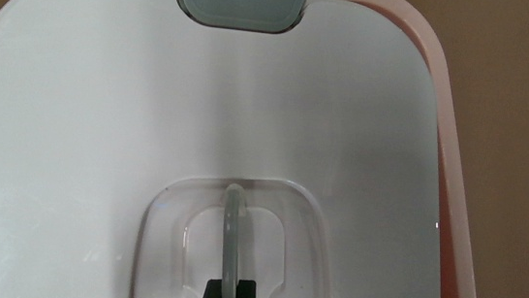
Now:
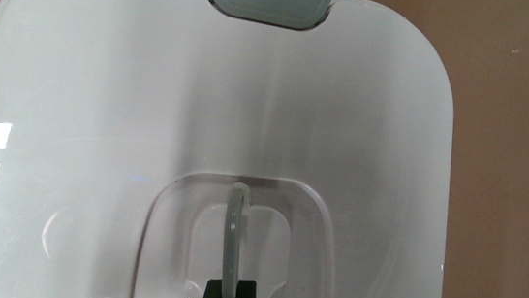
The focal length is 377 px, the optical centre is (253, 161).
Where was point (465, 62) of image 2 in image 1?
[472, 8]
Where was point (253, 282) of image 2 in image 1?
on the gripper
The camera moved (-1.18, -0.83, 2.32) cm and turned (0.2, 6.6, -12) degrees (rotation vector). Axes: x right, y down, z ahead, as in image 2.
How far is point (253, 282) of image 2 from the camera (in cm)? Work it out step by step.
In image 1: it moves with the camera, so can't triangulate
Depth by eye ≈ 15.7 cm
